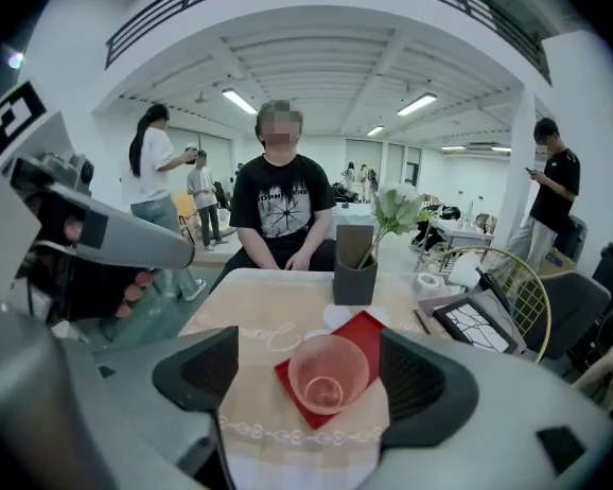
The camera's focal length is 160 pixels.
Depth to the surface at (267, 249), please. -> 668 mm
The red tray @ (366, 333) nearer to the lens than the black T-shirt @ (282, 212)? Reply YES or NO. -> YES
Which one is less deep in the scene, the surface at (350, 204) or the surface at (247, 256)? -> The surface at (247, 256)
